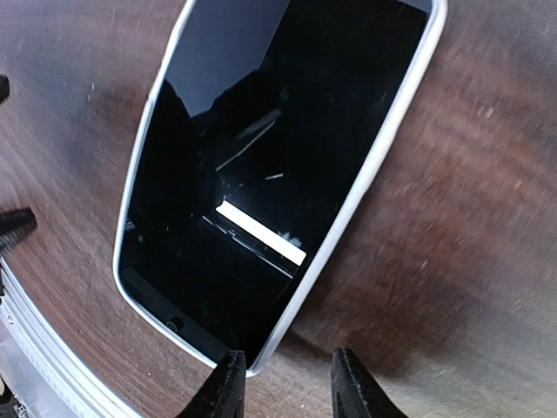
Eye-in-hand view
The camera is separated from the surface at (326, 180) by 8 centimeters.
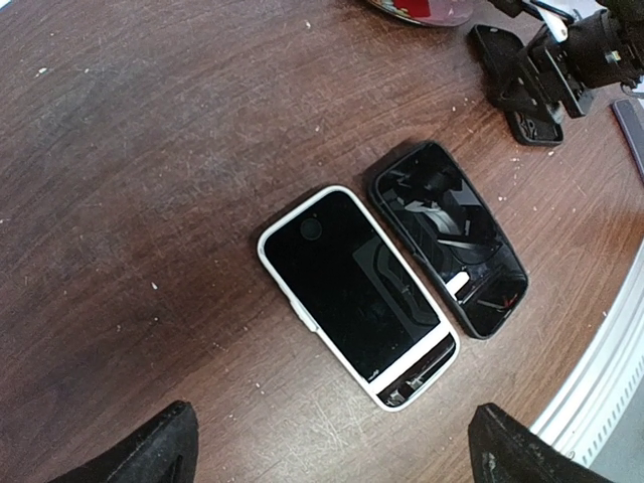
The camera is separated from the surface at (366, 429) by 22 centimeters.
